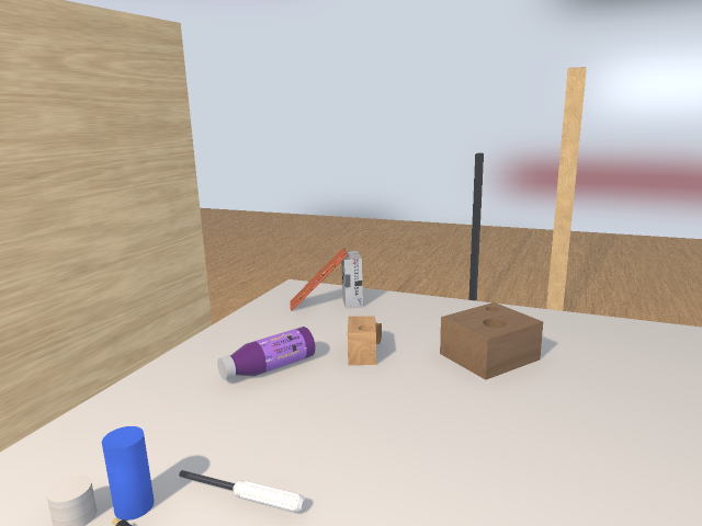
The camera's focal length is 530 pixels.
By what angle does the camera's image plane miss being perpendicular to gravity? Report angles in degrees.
approximately 74 deg
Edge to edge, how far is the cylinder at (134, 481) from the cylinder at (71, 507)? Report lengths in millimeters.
approximately 15 mm
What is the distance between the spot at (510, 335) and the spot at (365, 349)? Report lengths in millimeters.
approximately 198 mm
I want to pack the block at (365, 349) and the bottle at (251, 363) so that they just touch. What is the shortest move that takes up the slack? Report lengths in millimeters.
approximately 47 mm
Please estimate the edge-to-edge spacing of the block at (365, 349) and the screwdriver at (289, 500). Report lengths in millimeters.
approximately 271 mm
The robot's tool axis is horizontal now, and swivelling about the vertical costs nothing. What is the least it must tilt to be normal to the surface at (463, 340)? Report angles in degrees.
approximately 0 deg
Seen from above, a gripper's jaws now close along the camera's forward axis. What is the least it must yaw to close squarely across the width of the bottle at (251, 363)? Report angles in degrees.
approximately 37 deg
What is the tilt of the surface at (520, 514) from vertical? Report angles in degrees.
approximately 90 deg
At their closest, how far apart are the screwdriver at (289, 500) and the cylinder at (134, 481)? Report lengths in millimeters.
approximately 28 mm
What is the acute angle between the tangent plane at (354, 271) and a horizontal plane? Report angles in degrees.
approximately 90 deg
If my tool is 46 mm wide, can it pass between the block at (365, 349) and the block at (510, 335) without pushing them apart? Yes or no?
yes
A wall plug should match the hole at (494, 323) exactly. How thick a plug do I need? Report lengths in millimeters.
approximately 33 mm
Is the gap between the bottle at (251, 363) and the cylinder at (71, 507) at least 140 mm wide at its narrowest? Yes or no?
yes
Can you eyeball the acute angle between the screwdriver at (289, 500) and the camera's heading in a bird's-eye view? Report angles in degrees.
approximately 69 deg
